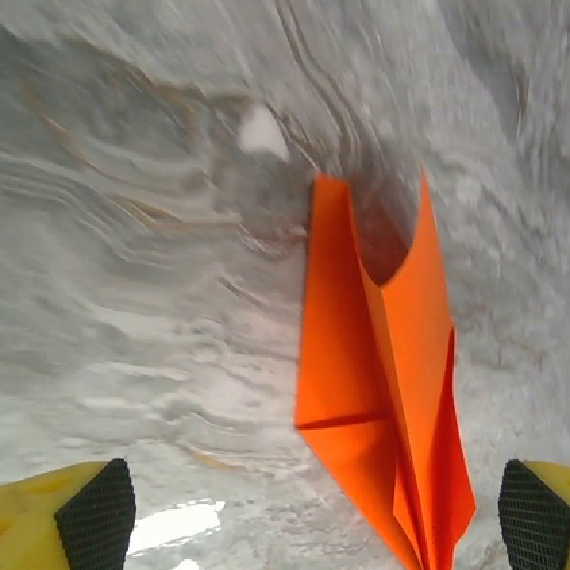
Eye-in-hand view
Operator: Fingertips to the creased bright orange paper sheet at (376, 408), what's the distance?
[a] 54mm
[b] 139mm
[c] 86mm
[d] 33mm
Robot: b
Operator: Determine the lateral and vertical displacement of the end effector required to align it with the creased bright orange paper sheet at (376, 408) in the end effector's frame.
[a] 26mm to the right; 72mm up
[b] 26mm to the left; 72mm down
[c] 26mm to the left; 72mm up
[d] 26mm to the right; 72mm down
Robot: d
